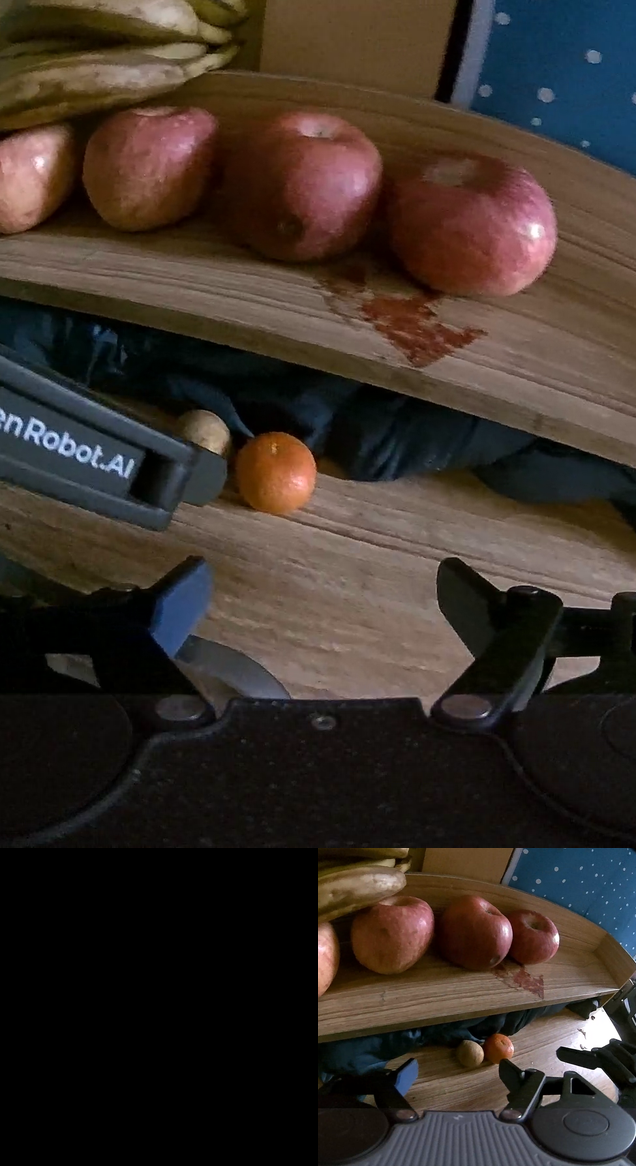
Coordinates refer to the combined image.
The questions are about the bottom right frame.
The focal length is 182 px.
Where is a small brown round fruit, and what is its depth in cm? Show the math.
Pixel: (470, 1053)
Opposite edges: (458, 1045), (481, 1063)
Apparent span = √((481 − 458)² + (1063 − 1045)²) = 29 px
True span ≈ 2.7 cm
Depth = focal length × true span ÷ apparent span = 182 × 2.7 ÷ 29 = 16.9 cm
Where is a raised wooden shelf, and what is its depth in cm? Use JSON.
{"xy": [433, 1000], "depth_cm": 13.7}
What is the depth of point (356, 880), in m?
0.063
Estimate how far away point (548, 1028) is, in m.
0.242
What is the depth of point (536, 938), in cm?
15.6
